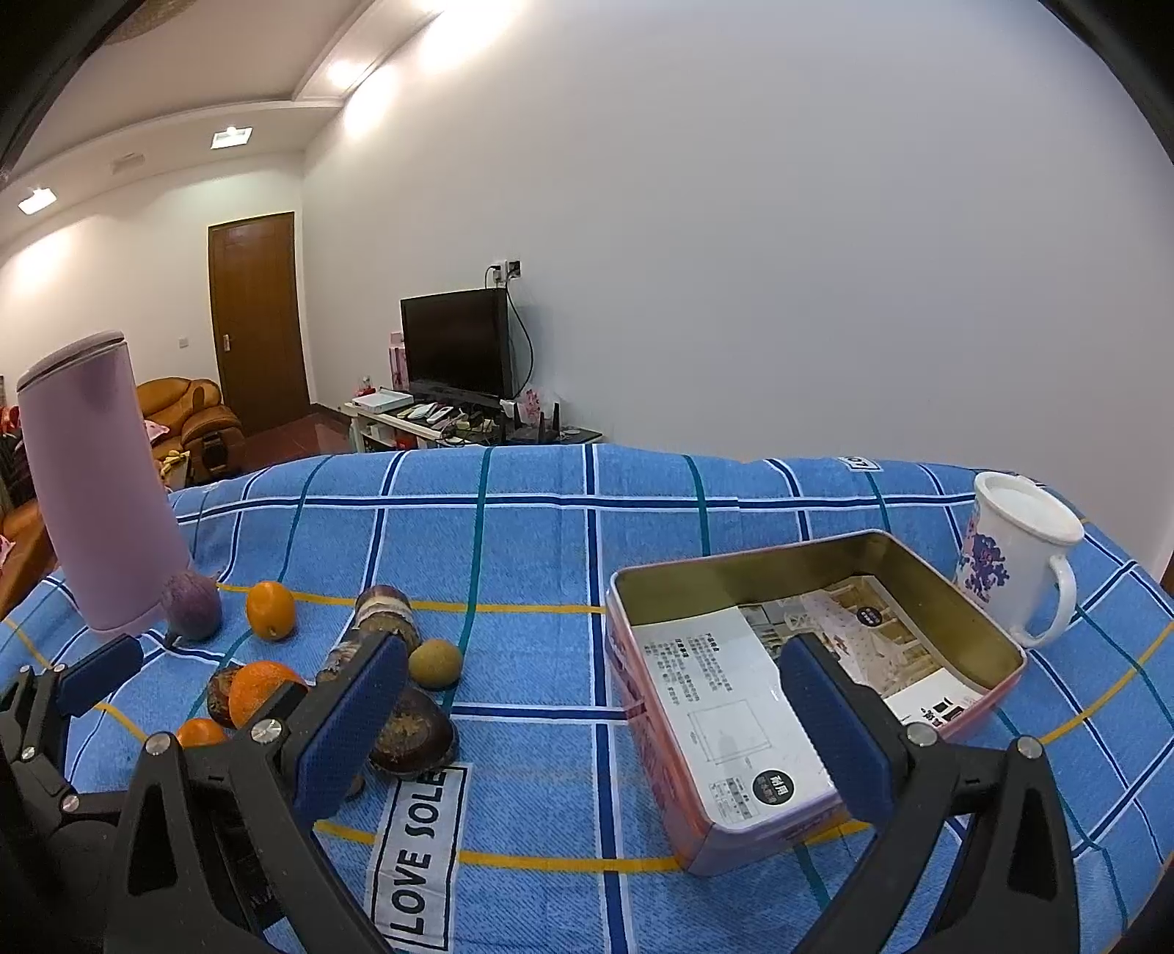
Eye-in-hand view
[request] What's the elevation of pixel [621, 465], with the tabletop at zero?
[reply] Roughly 2.2 inches.
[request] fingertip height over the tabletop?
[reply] Roughly 3.7 inches.
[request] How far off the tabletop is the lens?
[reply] Roughly 7.3 inches.
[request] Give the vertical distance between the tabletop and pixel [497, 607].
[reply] Roughly 0.0 inches.
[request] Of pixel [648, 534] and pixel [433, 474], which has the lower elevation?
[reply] Pixel [648, 534].
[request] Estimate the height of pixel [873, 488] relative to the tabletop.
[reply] Roughly 1.9 inches.
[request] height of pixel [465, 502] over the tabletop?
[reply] Roughly 1.6 inches.
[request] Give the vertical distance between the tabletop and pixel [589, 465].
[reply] Roughly 2.2 inches.
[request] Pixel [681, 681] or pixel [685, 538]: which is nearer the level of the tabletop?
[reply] Pixel [681, 681].
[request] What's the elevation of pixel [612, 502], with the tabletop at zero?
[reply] Roughly 1.6 inches.
